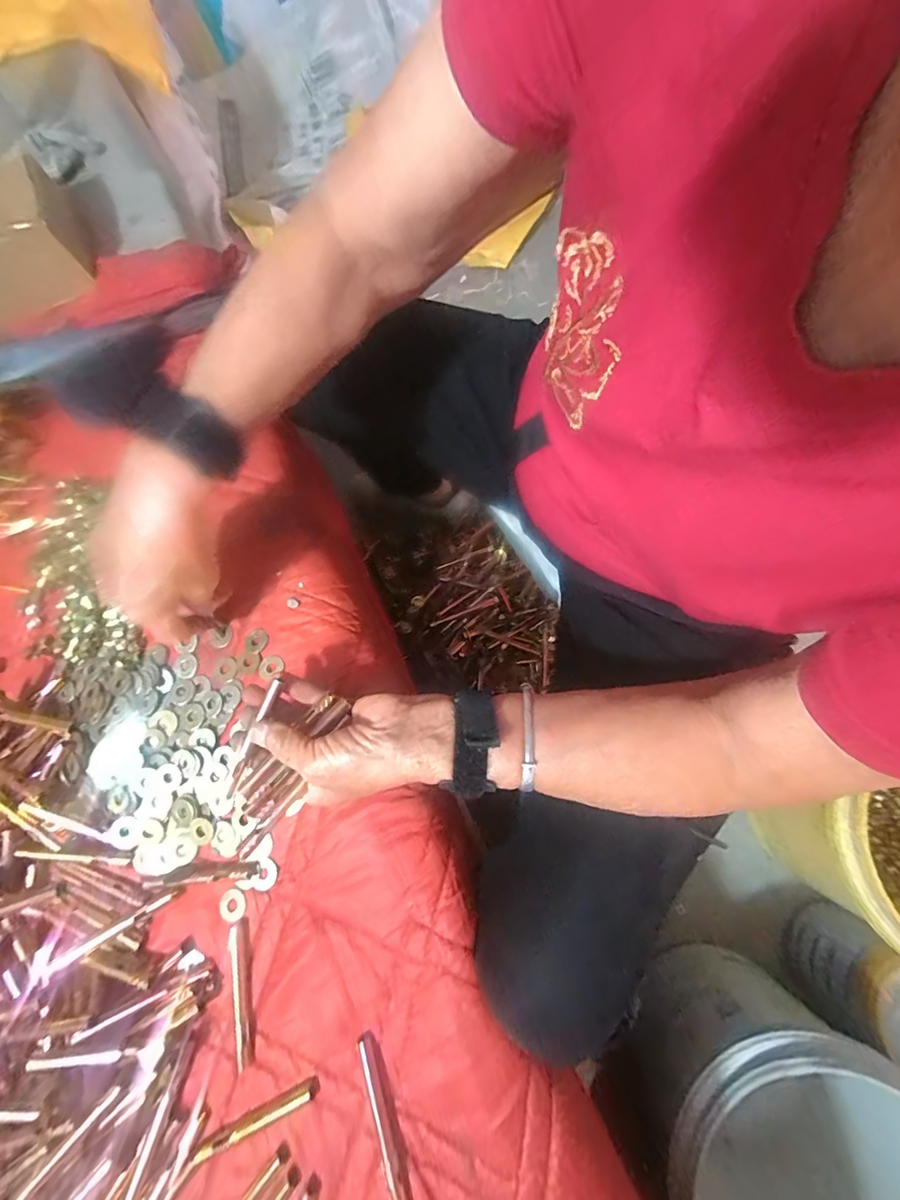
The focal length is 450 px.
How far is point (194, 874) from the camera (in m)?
0.340
